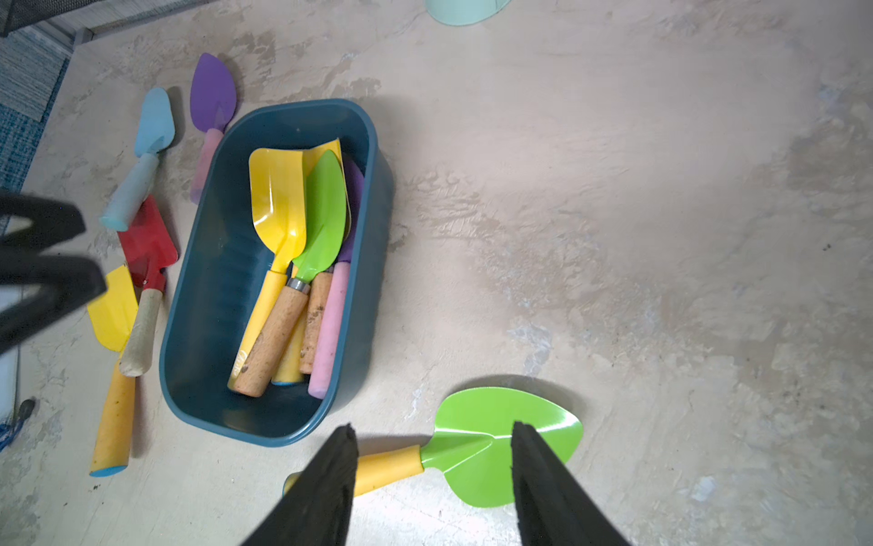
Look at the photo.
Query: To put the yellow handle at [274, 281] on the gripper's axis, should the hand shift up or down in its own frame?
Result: In gripper coordinates, the vertical direction toward the yellow handle at [274, 281] is down.
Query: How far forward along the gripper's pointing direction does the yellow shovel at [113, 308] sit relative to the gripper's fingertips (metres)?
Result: 0.230m.
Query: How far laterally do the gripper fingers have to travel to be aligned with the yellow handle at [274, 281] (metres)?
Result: Roughly 0.143m left for the yellow handle at [274, 281].
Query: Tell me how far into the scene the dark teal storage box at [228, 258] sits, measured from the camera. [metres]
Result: About 0.289m from the camera.
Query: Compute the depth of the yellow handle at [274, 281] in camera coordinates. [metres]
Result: Roughly 0.278m.
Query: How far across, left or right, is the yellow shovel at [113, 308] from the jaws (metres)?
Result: 0.364m left, approximately.
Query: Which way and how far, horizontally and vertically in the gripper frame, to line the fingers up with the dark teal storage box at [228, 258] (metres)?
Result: It's 0.192m left and 0.032m down in the gripper's frame.
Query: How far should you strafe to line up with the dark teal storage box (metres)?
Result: Maybe 0.192m left.
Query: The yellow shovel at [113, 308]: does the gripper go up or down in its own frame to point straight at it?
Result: For pointing at the yellow shovel at [113, 308], the required vertical shift in the gripper's own frame is down.
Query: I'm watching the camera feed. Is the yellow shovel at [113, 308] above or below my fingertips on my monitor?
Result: The yellow shovel at [113, 308] appears above the fingertips in the shot.
